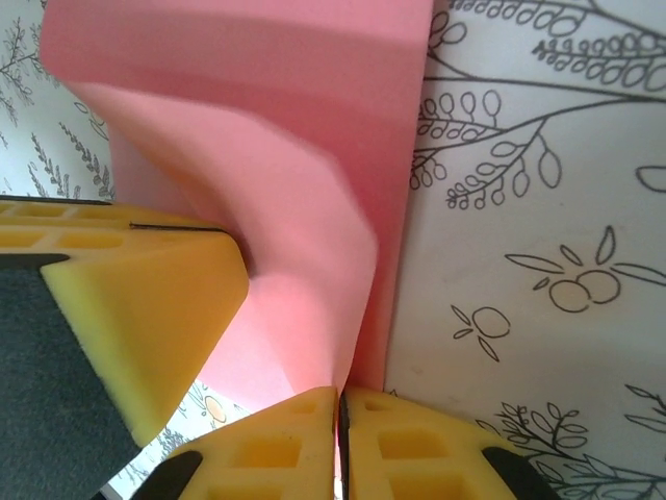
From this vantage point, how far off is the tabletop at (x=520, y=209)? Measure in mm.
~57 mm.
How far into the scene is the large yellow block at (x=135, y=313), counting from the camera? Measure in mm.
~66 mm.
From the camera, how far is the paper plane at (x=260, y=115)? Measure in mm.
~76 mm.
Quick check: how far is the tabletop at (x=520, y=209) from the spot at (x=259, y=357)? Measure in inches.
~3.0 in.
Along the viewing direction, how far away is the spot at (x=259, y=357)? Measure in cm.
~10.7 cm.
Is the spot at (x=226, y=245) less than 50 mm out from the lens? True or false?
False.
